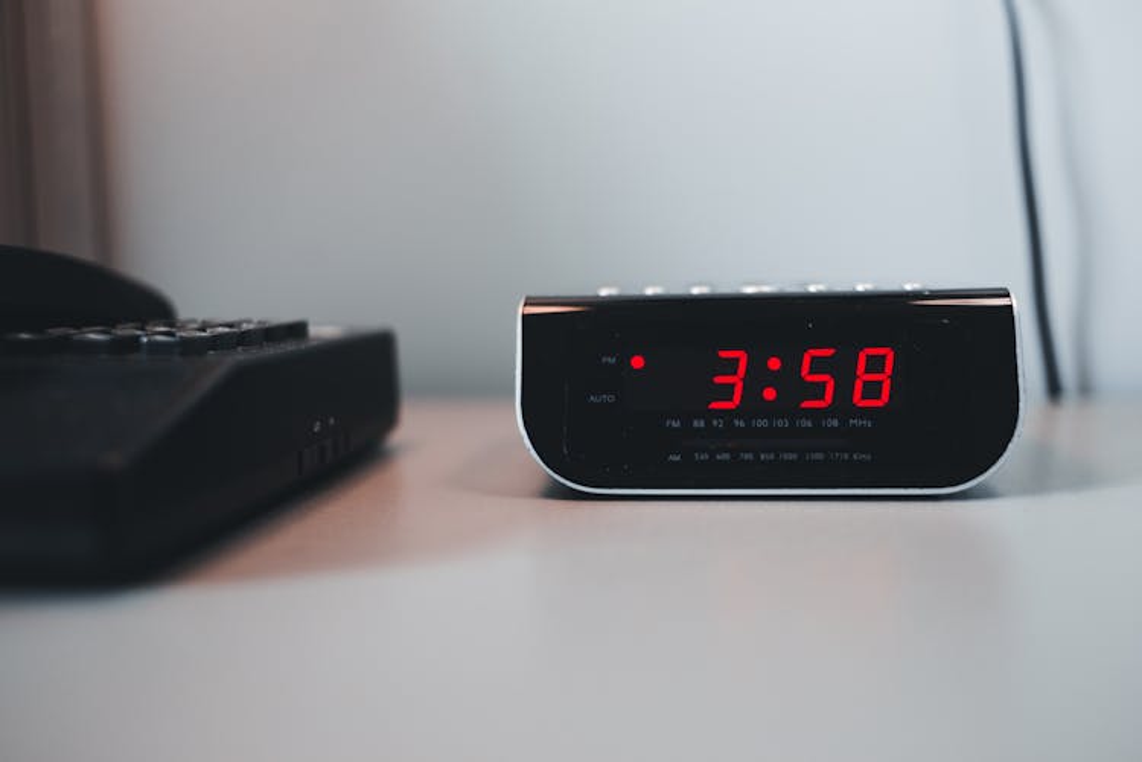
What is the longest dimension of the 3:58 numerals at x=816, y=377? The span of the 3:58 numerals at x=816, y=377 along its longest direction is 4.8cm.
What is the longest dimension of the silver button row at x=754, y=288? The span of the silver button row at x=754, y=288 along its longest direction is 9.2cm.
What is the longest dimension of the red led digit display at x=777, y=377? The span of the red led digit display at x=777, y=377 along its longest direction is 6.8cm.
